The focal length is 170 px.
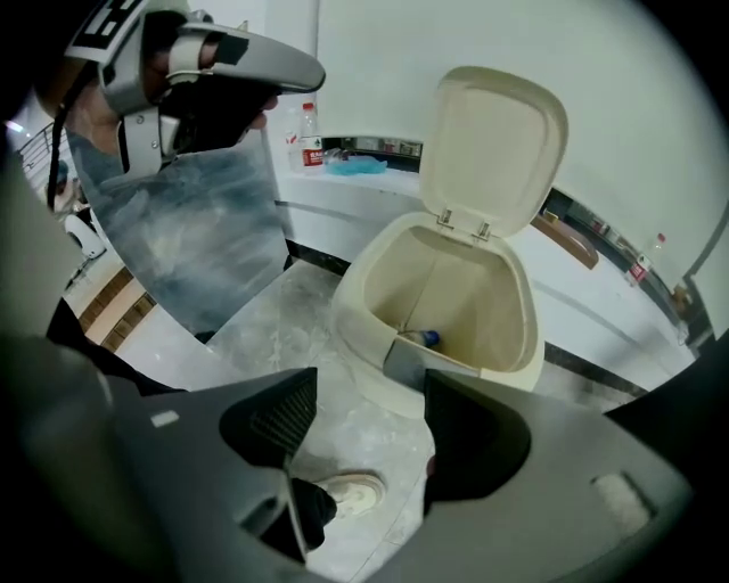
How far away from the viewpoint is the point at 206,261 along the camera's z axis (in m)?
0.432

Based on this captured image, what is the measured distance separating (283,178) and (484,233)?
0.657 m

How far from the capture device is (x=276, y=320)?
59.7 centimetres

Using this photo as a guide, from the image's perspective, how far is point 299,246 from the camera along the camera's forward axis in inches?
30.32

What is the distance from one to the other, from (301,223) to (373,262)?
590mm

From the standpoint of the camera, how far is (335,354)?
51.9 cm

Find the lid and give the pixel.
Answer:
[497,144]

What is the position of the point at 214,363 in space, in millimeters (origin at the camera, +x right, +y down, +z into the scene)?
(-526, 267, 455)

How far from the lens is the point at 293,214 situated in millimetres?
638

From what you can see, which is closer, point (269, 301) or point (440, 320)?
point (440, 320)

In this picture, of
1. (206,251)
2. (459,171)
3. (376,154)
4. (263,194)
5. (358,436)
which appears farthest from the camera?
(376,154)

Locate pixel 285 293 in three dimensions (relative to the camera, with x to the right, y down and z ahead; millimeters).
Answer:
(-340, 24, 689)

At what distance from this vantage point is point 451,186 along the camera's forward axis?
24.0cm

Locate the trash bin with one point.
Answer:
(366, 306)

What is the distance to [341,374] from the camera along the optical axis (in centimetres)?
47.6

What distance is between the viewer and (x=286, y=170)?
0.540m

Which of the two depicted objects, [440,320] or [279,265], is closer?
[440,320]

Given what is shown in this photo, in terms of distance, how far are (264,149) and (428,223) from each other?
615 mm

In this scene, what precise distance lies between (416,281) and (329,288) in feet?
1.361
